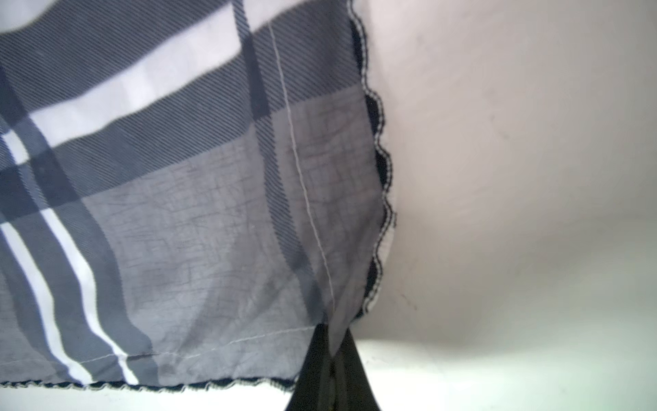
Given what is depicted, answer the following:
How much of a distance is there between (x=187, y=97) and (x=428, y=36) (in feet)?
0.268

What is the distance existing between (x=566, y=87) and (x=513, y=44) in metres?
0.019

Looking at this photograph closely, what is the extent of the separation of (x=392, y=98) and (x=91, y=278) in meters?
0.163

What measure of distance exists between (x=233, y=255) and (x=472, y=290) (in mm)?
96

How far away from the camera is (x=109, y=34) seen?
0.265 feet

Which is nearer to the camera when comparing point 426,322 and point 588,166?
point 588,166

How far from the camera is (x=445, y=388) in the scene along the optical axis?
0.103 m

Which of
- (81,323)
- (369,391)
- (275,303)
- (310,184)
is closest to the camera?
(369,391)

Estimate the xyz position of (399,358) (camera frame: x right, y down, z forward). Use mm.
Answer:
(33, 65, 104)

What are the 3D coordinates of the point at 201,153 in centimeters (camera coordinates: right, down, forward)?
(-4.7, -1.8, 8.6)

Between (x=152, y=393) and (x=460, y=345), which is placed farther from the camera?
(x=152, y=393)

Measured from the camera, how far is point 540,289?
83 mm

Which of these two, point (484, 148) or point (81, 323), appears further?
point (81, 323)

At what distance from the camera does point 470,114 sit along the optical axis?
7.2cm

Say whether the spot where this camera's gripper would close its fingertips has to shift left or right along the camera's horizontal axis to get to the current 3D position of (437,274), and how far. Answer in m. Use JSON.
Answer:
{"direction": "right", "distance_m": 0.042}

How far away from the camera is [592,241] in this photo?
75 millimetres

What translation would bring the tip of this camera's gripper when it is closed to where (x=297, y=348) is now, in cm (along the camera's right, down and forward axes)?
(-1.5, 1.3, 1.4)

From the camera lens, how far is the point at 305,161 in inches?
3.16

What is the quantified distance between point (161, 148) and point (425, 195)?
10.1cm

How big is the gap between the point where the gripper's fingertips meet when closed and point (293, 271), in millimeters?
28

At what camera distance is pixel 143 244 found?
10.3 centimetres

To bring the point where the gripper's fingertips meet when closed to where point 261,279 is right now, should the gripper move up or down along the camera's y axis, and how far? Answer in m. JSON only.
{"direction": "up", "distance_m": 0.020}

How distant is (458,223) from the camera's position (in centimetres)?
8.2

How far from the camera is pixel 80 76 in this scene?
0.288 ft

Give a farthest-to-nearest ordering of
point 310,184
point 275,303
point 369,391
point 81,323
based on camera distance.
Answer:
point 81,323, point 275,303, point 310,184, point 369,391

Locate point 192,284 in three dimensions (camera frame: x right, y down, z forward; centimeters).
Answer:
(-6.1, 3.4, 10.4)

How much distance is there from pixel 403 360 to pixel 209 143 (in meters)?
0.118
